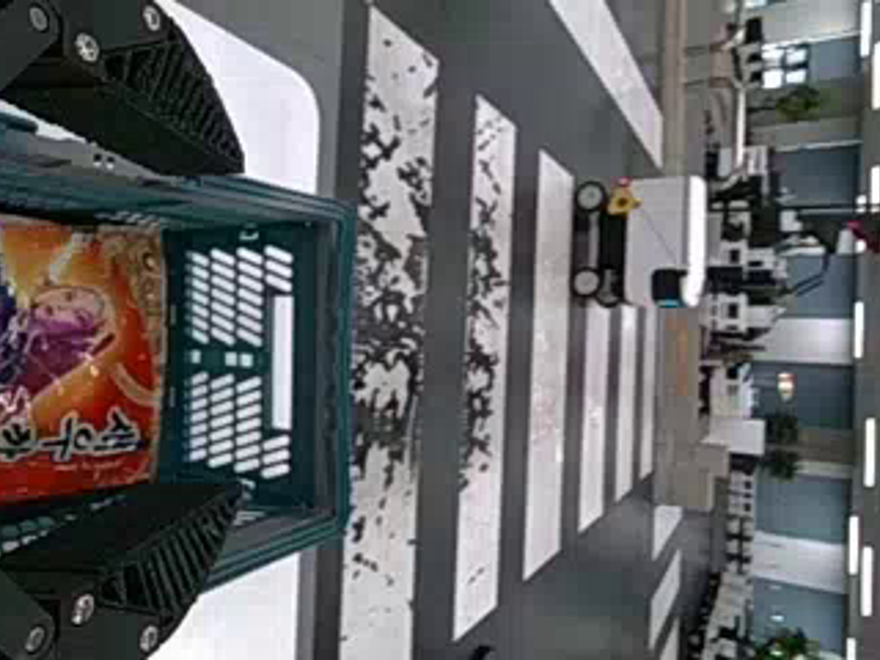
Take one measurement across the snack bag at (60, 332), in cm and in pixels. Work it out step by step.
True size ≈ 15.3 cm
Opposite edges: (57, 493), (63, 226)
Size in the image = √((63 - 57)² + (493 - 226)²) = 267 px
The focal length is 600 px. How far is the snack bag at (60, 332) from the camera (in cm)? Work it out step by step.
Depth = focal length · true size / size in the image = 600 · 15.3 / 267 = 34.4 cm
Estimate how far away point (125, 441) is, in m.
0.37
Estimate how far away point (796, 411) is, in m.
12.05
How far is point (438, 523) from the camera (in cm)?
228.4
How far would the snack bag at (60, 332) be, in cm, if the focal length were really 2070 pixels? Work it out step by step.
Depth = focal length · true size / size in the image = 2070 · 15.3 / 267 = 118.6 cm
